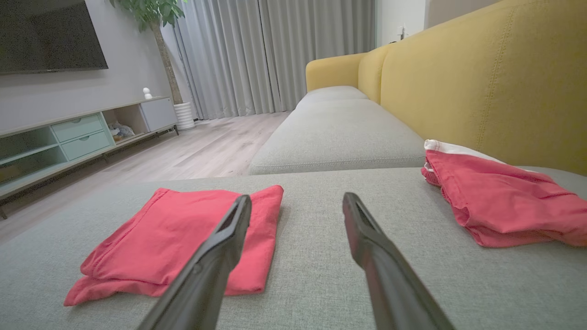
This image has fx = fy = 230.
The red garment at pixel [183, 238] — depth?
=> 0.260 m or so.
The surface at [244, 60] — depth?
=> 3.436 m or so.
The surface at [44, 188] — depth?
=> 1.773 m or so.
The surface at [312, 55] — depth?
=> 3.283 m or so.
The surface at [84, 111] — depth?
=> 2.100 m or so.
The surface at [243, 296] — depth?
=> 0.214 m or so.
